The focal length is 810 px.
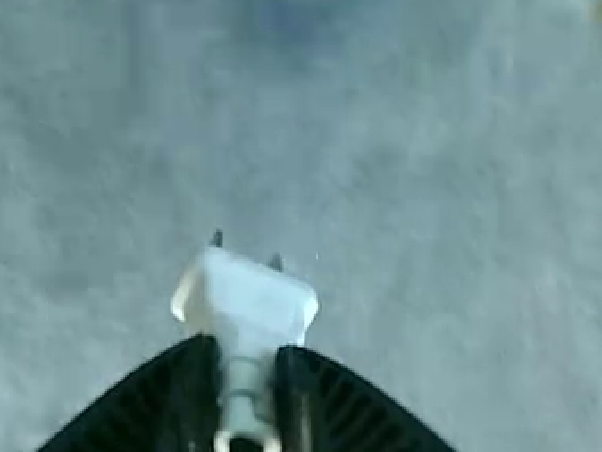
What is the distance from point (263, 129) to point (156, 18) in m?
0.042

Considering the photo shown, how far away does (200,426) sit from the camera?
0.376 ft

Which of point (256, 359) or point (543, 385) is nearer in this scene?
point (256, 359)

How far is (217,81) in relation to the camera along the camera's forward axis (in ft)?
0.688

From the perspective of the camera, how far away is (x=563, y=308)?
283mm

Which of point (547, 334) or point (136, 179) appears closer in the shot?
point (136, 179)

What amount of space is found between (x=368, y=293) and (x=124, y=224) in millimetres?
80

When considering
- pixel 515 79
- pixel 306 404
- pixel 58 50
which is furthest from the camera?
pixel 515 79

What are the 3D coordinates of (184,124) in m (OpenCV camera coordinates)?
(-0.030, -0.027, 0.211)

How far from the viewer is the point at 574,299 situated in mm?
284

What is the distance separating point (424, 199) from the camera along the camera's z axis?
0.247m

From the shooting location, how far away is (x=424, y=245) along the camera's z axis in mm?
253

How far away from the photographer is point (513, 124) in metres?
0.249

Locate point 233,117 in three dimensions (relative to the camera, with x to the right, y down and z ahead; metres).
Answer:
(-0.018, -0.029, 0.215)

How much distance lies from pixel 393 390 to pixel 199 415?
0.534ft

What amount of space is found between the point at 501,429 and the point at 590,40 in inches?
5.40

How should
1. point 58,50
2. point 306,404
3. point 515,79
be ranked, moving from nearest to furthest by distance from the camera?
1. point 306,404
2. point 58,50
3. point 515,79

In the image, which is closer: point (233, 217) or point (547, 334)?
point (233, 217)

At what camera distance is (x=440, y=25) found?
0.749 feet

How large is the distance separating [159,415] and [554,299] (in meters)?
0.203

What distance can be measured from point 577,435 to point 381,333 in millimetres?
101

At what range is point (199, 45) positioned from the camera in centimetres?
20.5

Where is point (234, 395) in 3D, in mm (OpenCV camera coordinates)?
(-10, 25, 121)
